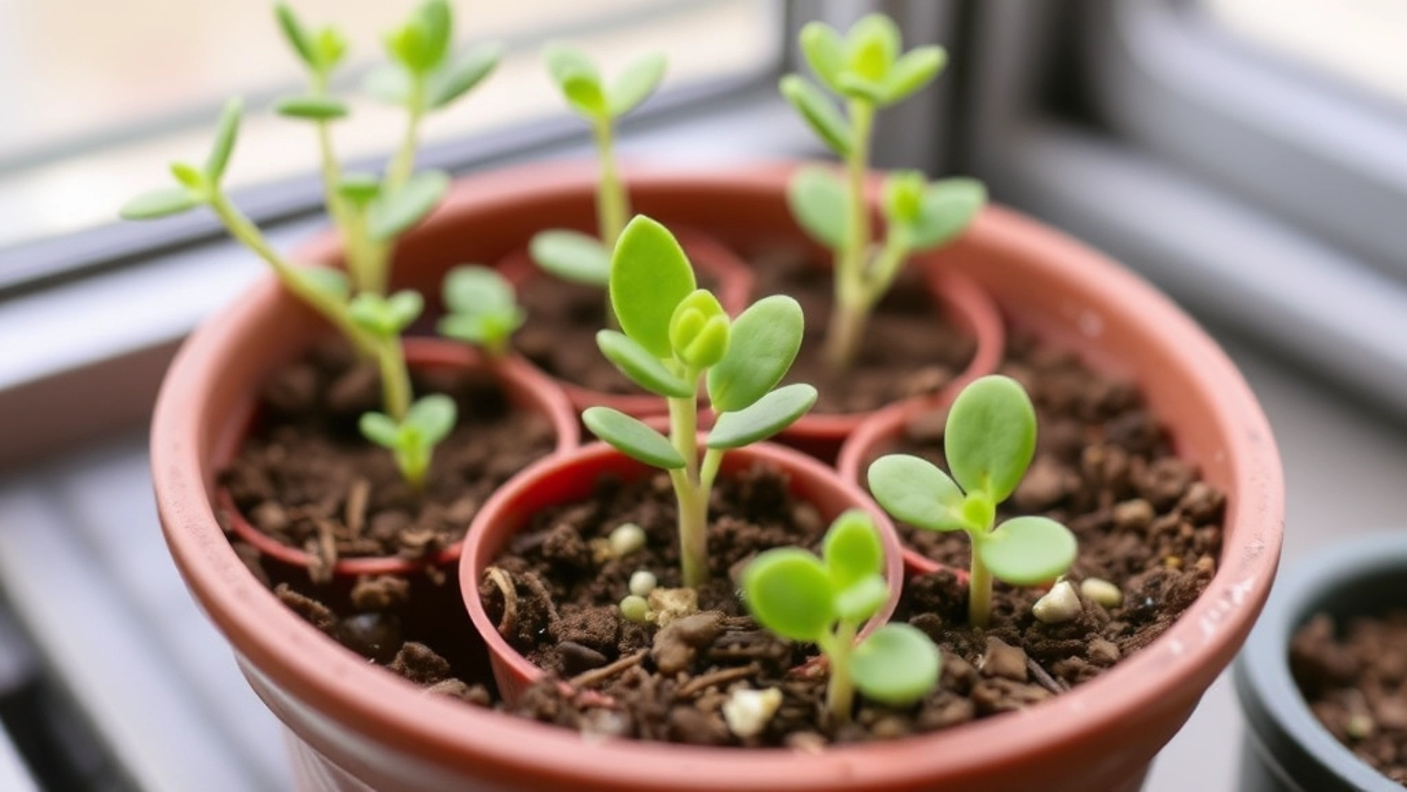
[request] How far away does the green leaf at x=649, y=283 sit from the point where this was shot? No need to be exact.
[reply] ~0.29 meters.
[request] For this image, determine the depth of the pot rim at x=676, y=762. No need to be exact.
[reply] ~0.26 meters.
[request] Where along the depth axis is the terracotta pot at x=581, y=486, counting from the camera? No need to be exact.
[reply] ~0.33 meters.
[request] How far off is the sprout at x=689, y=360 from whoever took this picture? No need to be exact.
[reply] ~0.28 meters.
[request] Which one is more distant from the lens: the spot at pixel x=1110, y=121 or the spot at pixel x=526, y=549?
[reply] The spot at pixel x=1110, y=121.
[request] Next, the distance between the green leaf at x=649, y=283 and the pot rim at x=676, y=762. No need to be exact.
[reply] ~0.07 meters.
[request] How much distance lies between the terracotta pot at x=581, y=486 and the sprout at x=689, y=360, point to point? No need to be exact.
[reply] ~0.05 meters.
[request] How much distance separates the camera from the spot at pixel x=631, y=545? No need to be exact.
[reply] ~0.32 meters.
